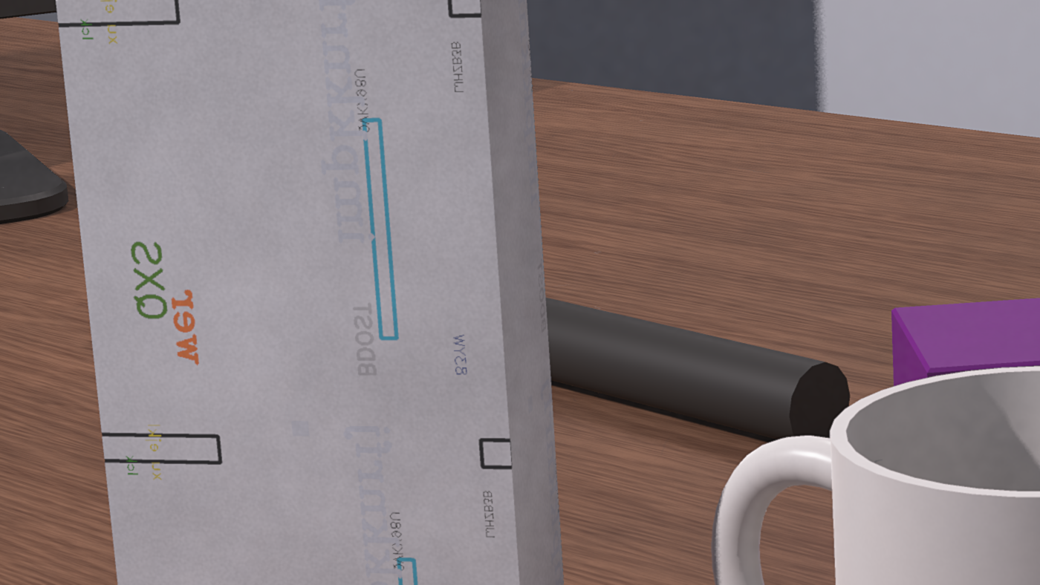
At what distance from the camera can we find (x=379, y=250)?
569mm

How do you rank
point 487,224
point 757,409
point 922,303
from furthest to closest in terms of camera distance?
point 922,303 → point 757,409 → point 487,224

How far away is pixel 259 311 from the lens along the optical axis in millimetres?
579

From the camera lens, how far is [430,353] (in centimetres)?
57.3

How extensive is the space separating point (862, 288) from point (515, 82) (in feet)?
1.35

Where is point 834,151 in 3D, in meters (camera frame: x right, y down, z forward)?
(0.130, -0.059, 1.183)

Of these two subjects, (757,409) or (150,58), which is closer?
(150,58)

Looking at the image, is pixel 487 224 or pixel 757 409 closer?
pixel 487 224

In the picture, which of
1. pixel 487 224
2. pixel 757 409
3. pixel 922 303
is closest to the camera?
pixel 487 224

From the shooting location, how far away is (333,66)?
561 mm

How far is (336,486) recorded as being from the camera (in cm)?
58.5

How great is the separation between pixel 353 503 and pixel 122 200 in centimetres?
7.8

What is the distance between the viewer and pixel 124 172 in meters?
0.58

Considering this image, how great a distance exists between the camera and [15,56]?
1.55 m

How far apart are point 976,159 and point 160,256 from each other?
2.053 ft

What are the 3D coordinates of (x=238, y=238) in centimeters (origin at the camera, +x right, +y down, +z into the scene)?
(-5.7, -1.1, 57.6)

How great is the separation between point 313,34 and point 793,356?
0.920 feet

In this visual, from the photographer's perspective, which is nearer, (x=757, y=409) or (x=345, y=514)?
(x=345, y=514)

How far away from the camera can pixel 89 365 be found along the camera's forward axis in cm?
93.8

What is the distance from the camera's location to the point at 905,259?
3.292ft

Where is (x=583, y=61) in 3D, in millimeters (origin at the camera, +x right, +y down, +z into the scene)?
(36, -131, 1620)

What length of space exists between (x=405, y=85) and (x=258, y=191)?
0.04m

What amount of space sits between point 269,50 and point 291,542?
10.3 centimetres
